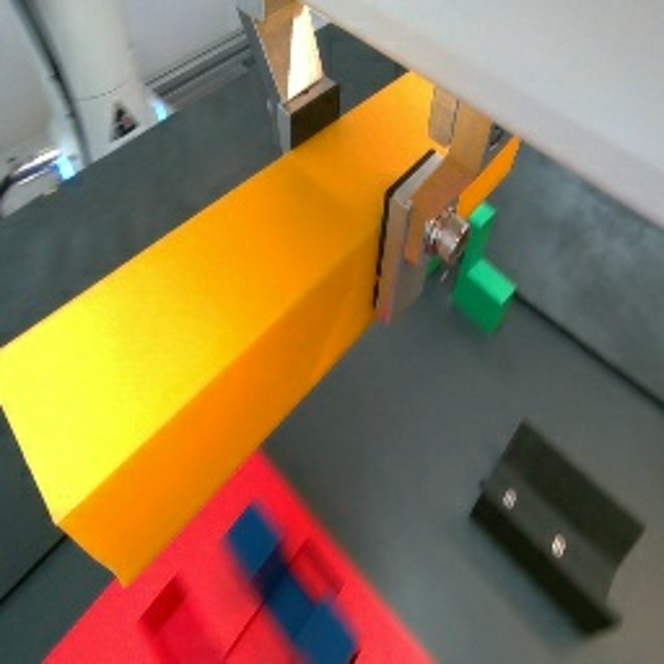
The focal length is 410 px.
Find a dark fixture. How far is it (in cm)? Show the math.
Pixel: (556, 533)
Edge pixels: (525, 566), (600, 491)
Apparent size = √((600 - 525)² + (566 - 491)²) = 106 px
True size ≈ 9.1 cm
Depth = focal length · true size / apparent size = 410 · 9.1 / 106 = 35.2 cm
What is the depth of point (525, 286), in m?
0.523
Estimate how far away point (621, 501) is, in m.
0.405
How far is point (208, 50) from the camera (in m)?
0.879
